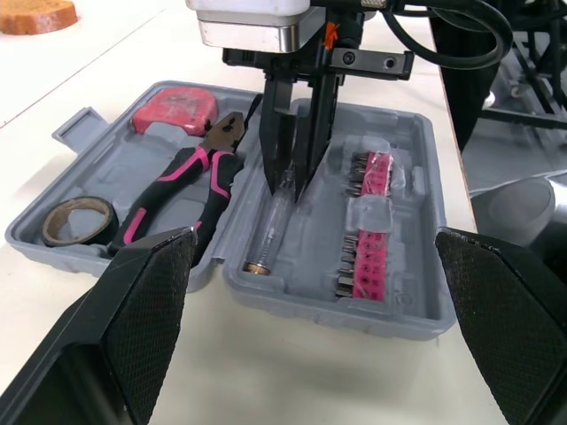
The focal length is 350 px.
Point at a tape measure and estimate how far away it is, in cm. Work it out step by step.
Location: (176, 108)
Endpoints: (139, 109), (217, 112)
Size in pixels = sqrt((217 - 139)**2 + (112 - 109)**2) = 78 px
Physical size ~ 6.4 cm
Distance from the camera = focal length * physical size / size in pixels = 350 * 6.4 / 78 = 28.7 cm
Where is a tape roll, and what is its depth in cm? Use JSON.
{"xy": [76, 239], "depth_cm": 20.5}
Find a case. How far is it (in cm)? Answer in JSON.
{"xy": [412, 229], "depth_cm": 22.1}
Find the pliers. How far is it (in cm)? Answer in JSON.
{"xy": [182, 181], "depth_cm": 23.8}
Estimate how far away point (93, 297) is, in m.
0.063
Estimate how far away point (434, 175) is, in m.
0.245
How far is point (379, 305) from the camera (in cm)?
17.3
